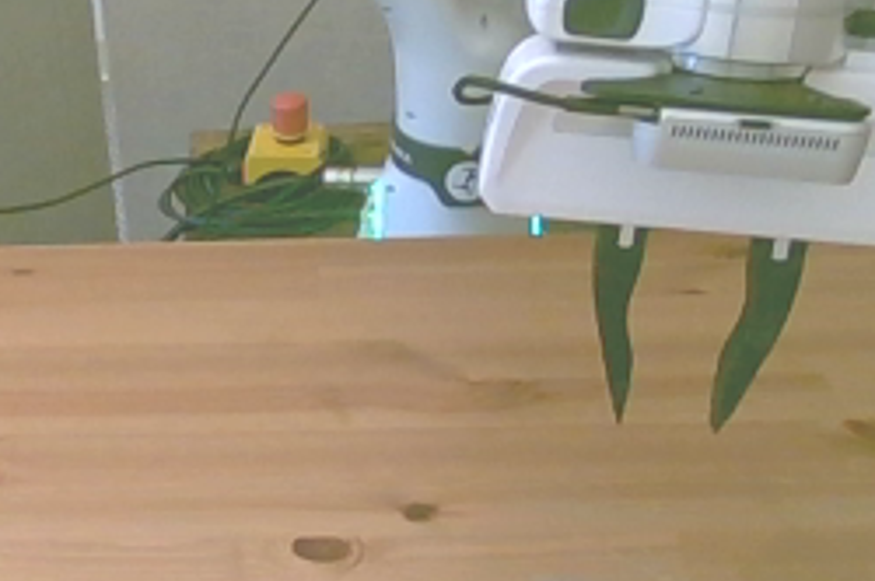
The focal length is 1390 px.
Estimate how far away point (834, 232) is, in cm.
58.6
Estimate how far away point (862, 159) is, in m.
0.571
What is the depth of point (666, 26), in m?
0.543
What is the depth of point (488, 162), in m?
0.592
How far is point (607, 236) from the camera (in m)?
0.607
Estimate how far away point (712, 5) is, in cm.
53.4
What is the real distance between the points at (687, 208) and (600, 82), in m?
0.068
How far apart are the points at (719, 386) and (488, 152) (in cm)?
15.5
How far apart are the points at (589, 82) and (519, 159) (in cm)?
4.3
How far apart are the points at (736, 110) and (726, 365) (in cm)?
11.8
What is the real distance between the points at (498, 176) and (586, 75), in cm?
5.7
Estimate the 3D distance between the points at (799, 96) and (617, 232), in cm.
9.2
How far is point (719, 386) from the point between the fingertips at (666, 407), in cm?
2.8
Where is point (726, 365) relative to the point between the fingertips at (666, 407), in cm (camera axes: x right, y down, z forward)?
2.0, -2.0, -2.4
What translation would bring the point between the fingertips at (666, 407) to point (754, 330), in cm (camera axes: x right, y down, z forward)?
2.9, -3.6, -3.3
